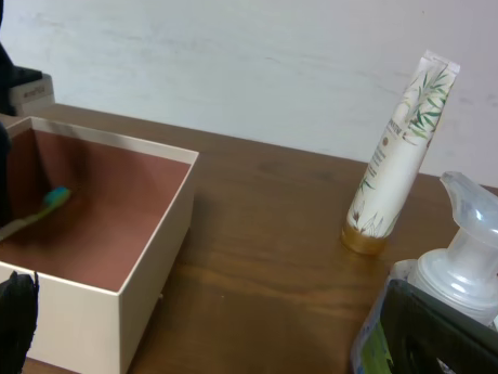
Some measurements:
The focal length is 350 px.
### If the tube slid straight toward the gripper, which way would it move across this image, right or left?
left

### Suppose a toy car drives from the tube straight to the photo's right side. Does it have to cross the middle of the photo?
no

